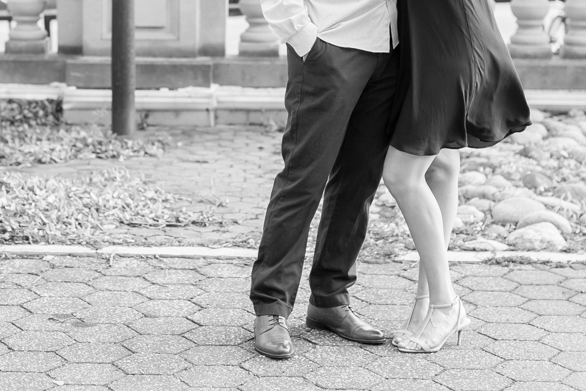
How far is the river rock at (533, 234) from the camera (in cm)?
485.9
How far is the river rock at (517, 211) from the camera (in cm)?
524.2
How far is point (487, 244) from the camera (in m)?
4.840
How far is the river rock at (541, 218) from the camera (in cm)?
512.1
